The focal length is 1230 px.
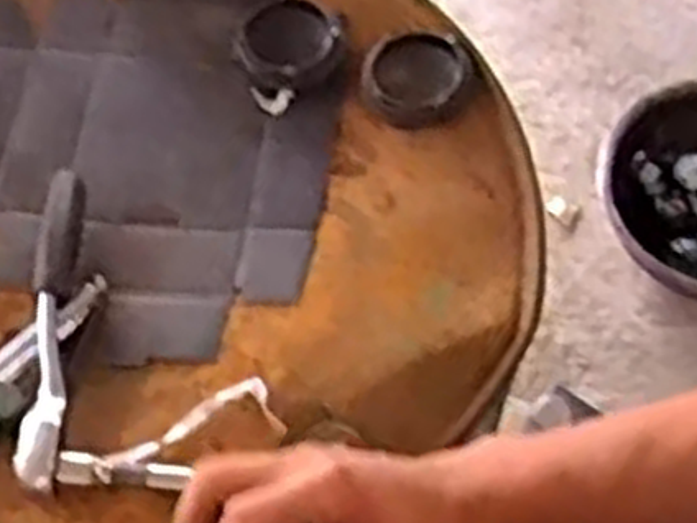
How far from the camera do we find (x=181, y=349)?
828mm

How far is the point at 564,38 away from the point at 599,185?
1.121ft

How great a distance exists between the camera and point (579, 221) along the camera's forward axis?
197.3cm

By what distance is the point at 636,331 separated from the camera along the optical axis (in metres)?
1.858

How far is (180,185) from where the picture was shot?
35.83 inches

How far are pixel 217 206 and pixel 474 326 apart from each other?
0.684 ft

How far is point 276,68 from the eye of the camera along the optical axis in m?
0.932

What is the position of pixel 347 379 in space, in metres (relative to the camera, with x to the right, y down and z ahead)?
(-0.001, 0.076, 0.790)

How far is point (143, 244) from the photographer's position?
869 millimetres

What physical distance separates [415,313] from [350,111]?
196 mm

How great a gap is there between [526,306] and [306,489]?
0.375 metres

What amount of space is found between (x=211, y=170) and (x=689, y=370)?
1.147m

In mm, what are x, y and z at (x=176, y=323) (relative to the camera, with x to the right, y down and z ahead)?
(-118, 42, 837)

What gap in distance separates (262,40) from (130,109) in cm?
11.5

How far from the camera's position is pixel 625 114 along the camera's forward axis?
200.8 centimetres

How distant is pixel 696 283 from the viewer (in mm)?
1816

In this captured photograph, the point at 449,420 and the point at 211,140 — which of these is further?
the point at 211,140

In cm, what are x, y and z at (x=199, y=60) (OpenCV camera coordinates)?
(-11.5, -15.5, 94.6)

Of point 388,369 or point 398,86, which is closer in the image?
point 388,369

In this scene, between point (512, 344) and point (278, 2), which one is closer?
point (512, 344)

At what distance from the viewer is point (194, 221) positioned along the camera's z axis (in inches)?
34.60
